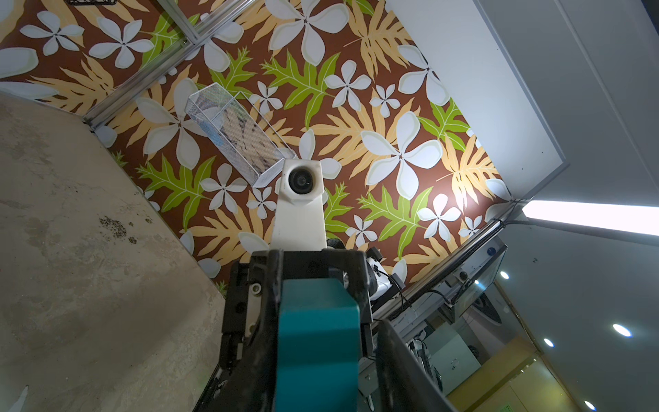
| 3D dist the surface at <187, 339> to the surface at <180, 271> (mm) | 176 |
| sensor-to-surface at <469, 149> distance (mm) | 779 |
| viewer distance to the surface at <180, 271> (mm) | 610 |
| farther from camera (the surface at <289, 327> vs the surface at <108, 75>) | surface at <108, 75> |
